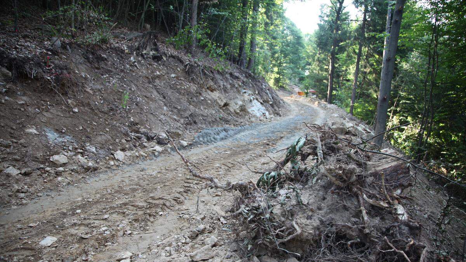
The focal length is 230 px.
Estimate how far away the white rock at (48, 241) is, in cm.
274.0
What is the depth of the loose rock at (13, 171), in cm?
386.9
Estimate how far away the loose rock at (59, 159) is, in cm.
446.1
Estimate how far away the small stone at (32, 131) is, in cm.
453.5
